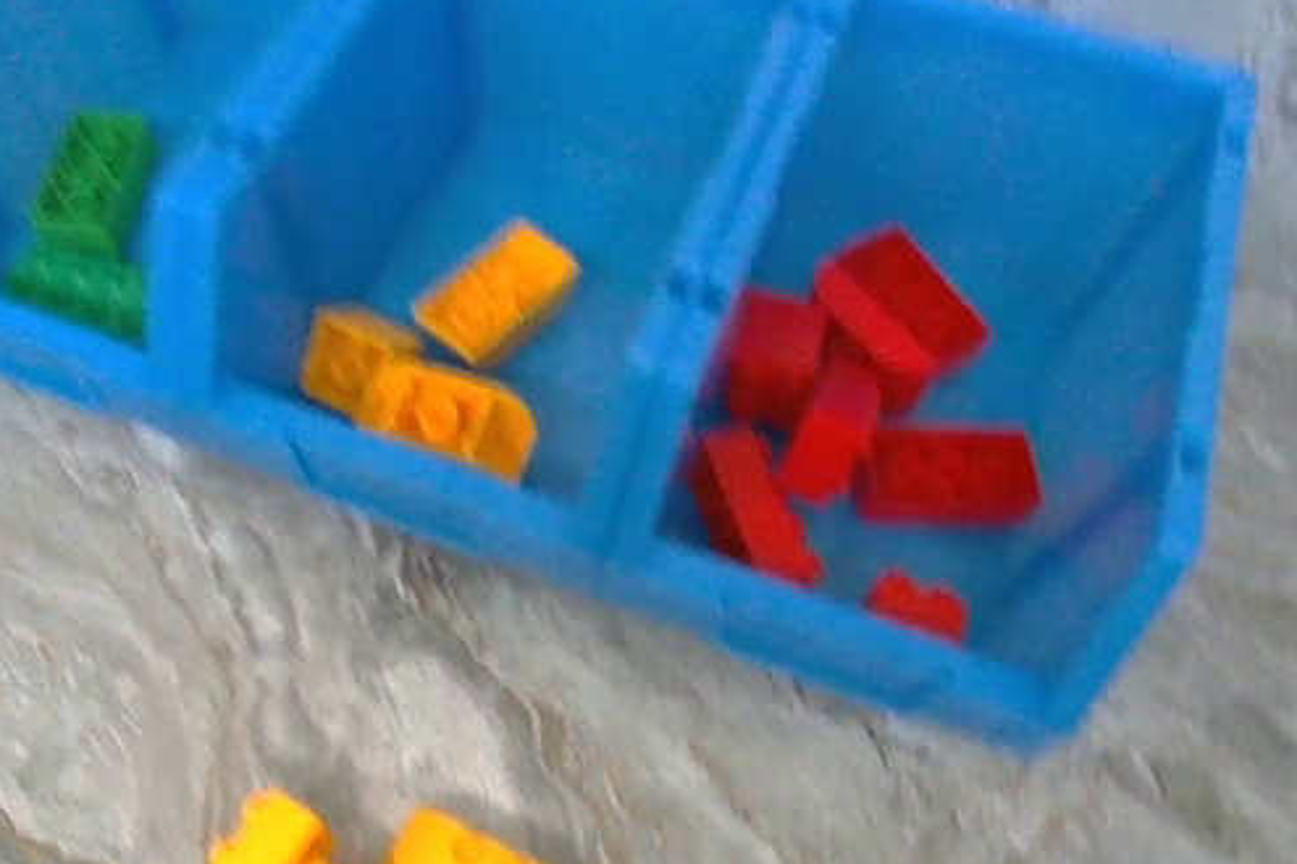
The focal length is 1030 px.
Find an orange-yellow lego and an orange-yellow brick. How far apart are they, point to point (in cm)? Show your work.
Orange-yellow lego: at (518, 282), depth ~ 40.9 cm
Orange-yellow brick: at (460, 413), depth ~ 36.0 cm
Gap in the image plane ~ 6.2 cm
Depth gap = 40.9 - 36.0 = 4.9 cm
Straight-line distance = sqrt(gap in the image plane**2 + depth gap**2) = sqrt(6.2**2 + 4.9**2) = 7.9 cm
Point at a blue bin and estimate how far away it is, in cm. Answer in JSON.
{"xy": [704, 103], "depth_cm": 42.0}
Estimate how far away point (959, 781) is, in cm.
35.5
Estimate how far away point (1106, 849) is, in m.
0.35
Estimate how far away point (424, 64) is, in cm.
40.4
